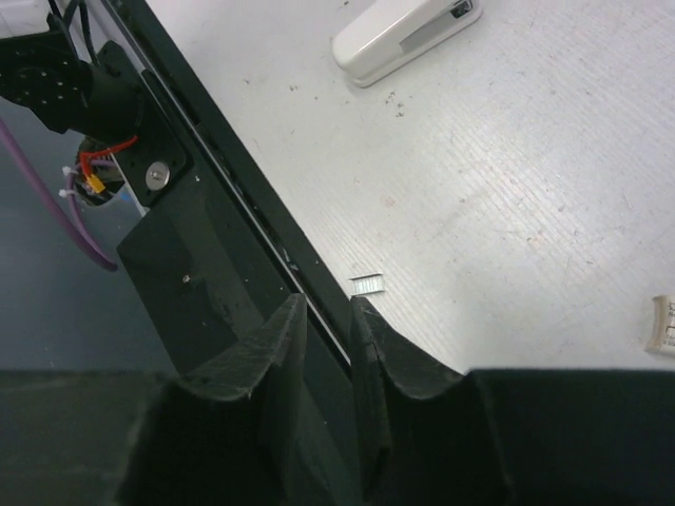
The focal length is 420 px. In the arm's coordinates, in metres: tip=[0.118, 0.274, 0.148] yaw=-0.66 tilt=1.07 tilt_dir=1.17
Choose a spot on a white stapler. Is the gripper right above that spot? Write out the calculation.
White stapler: at (394, 31)
Where the gripper would land: (425, 308)
Error right in the picture: about -0.003 m
Error up in the picture: about 0.182 m
Picture right, in the arm's axes = (cos(yaw), sin(yaw)) = (cos(-0.66), sin(-0.66)) = (0.790, -0.613)
Picture up, in the arm's axes = (-sin(yaw), cos(yaw)) = (0.613, 0.790)
Move = error right * picture right + error up * picture up = -0.003 * (0.790, -0.613) + 0.182 * (0.613, 0.790) = (0.109, 0.146) m
Target = tip + move = (0.118, 0.274) + (0.109, 0.146) = (0.227, 0.420) m
Length of the move = sqrt(0.109^2 + 0.146^2) = 0.182 m
Lined up (within 0.02 m)? 0.182 >= 0.02, so no
